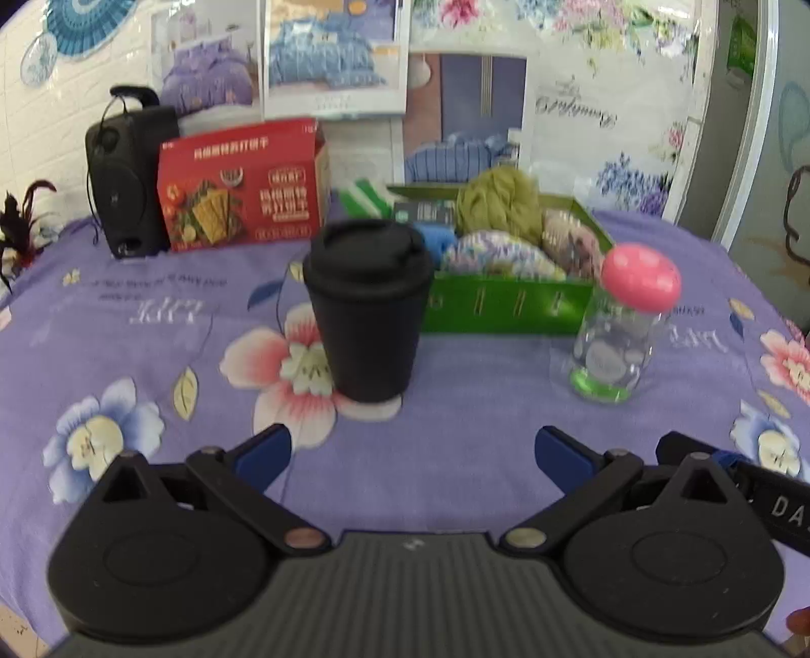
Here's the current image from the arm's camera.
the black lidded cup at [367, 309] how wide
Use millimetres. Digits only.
76
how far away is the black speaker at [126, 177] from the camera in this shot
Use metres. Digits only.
0.365
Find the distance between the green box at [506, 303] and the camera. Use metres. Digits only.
0.328
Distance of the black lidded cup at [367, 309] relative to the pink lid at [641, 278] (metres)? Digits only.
0.185
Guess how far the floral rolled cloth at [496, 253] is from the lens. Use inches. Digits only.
11.1
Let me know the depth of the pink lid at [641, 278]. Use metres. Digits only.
0.225
